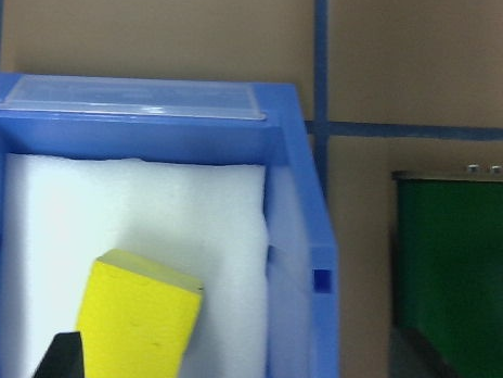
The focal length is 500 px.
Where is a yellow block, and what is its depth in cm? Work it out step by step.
Position in the image: (140, 325)
Edge pixels: (80, 306), (188, 343)
Size in the image = sqrt((188 - 80)^2 + (343 - 306)^2) = 114 px
Actual size ≈ 5.9 cm
Depth = focal length * actual size / size in the image = 500 * 5.9 / 114 = 25.9 cm
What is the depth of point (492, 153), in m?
0.36
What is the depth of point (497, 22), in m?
0.36
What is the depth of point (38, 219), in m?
0.33
